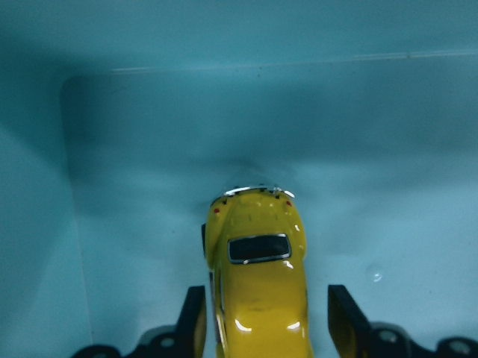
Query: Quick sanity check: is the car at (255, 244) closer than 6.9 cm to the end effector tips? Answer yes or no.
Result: yes
